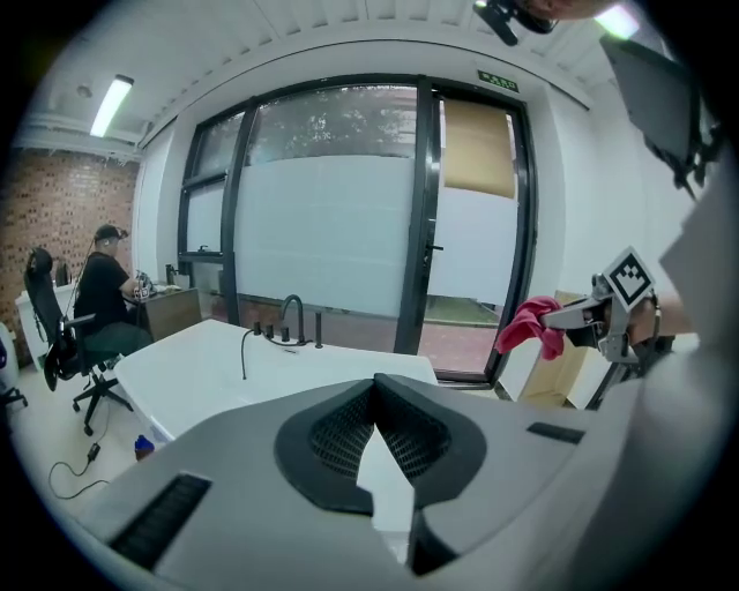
[INFO] depth at the bathtub @ (218, 364): 32.8 in
[INFO] distant one of the cloth @ (529, 323), the point at (228, 196): the point at (228, 196)
[INFO] closest to lens, the point at (251, 209) or the point at (470, 173): the point at (470, 173)
